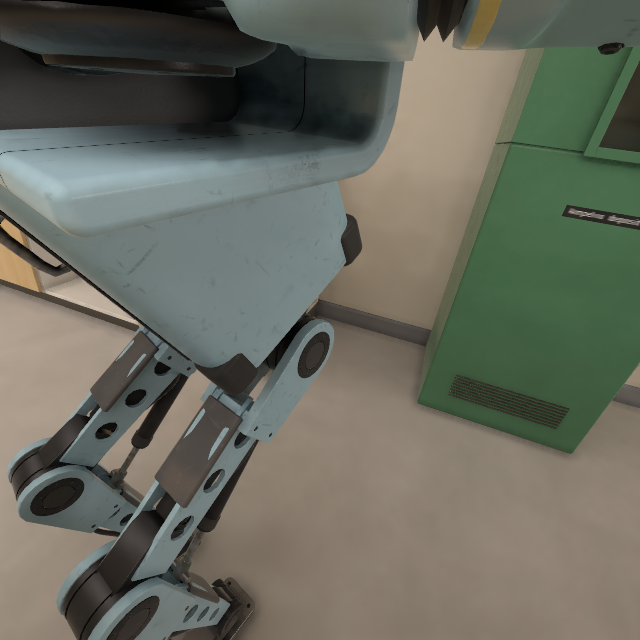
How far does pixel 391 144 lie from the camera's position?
1500 millimetres

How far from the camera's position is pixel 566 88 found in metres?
0.86

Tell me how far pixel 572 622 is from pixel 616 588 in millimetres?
196

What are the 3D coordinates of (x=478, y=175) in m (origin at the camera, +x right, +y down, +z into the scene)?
(0.678, -0.618, 1.438)

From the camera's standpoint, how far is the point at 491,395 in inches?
51.01

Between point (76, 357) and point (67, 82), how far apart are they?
5.277ft

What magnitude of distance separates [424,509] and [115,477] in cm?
85.8

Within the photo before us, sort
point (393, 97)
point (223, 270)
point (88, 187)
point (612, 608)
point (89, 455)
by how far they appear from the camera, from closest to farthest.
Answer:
point (88, 187) → point (393, 97) → point (223, 270) → point (89, 455) → point (612, 608)

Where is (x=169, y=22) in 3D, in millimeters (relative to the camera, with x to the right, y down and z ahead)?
(-35, -69, 78)

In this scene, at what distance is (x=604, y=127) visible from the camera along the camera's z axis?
85.5 centimetres

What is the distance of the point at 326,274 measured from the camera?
15.44 inches

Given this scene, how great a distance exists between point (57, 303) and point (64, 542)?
1.34m

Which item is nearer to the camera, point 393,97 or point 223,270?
point 393,97

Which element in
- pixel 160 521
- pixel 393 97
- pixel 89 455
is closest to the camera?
pixel 393 97

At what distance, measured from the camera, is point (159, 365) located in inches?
22.75

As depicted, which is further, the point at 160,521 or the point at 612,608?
the point at 612,608

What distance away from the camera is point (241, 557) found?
856 millimetres

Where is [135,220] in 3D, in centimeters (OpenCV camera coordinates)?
(-4.8, -2.6, 8.7)

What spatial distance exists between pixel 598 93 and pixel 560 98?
81 mm

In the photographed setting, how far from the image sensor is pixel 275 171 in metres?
0.11

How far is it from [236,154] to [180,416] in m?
1.28

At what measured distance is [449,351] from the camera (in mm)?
1281

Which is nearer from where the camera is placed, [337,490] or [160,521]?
[160,521]
